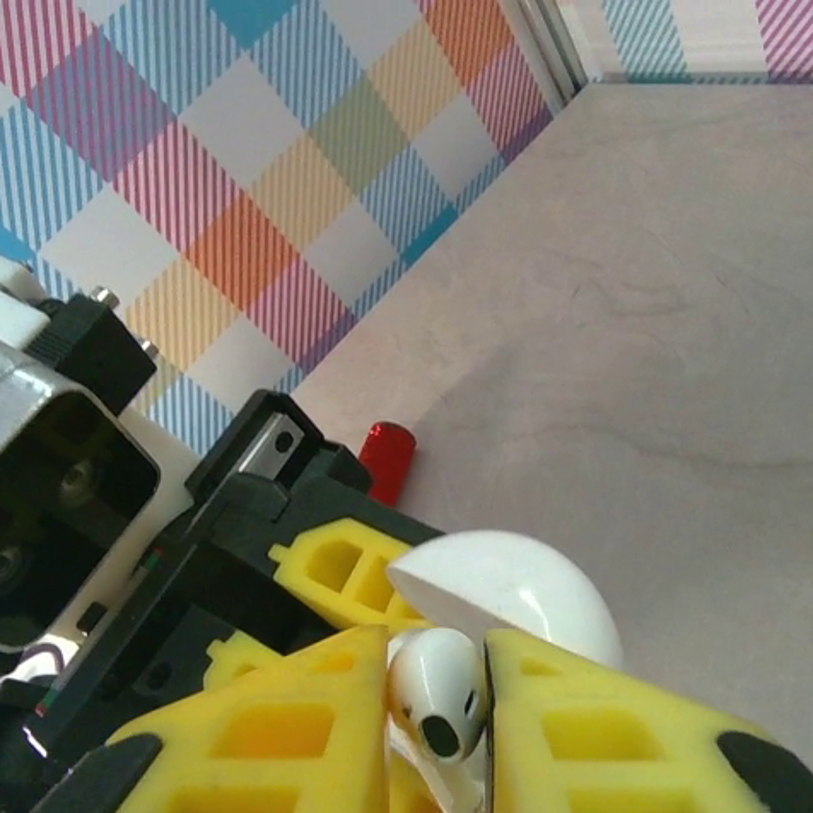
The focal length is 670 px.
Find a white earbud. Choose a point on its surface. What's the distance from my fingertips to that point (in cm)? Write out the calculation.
Where the fingertips would meet: pixel (440, 665), depth ≈ 9.3 cm
White earbud: pixel (439, 701), depth ≈ 7.7 cm
Forward = object depth - fingertip depth = 7.7 - 9.3 = -1.6 cm
Right of the fingertips ≈ 0.0 cm
Down from the fingertips ≈ -0.2 cm
Total distance = √(forward² + right² + down²) = √((-1.6)² + 0.0² + (-0.2)²) = 1.6 cm
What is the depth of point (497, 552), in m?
0.108
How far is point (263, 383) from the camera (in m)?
0.751
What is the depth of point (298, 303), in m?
0.736
